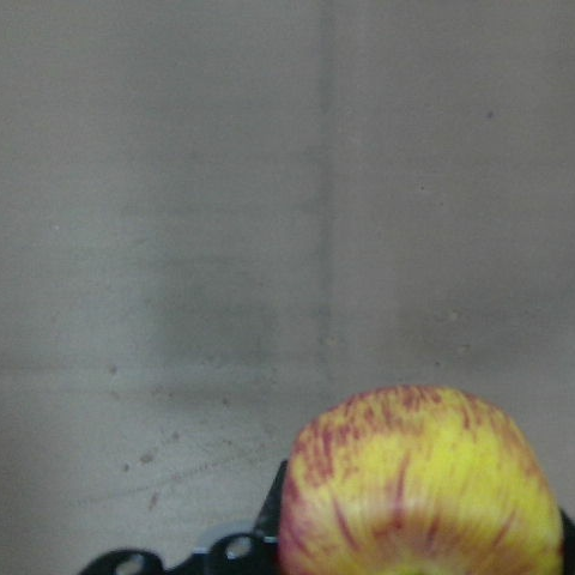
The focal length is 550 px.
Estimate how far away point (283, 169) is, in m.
0.21
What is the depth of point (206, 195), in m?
0.22
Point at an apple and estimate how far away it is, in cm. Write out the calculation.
Position in the image: (413, 479)
Edge pixels: (285, 480), (545, 480)
Size in the image = 545 − 285 = 260 px
Physical size ≈ 5.6 cm
Depth = focal length × physical size / size in the image = 550 × 5.6 / 260 = 11.8 cm
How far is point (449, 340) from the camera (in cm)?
22.1
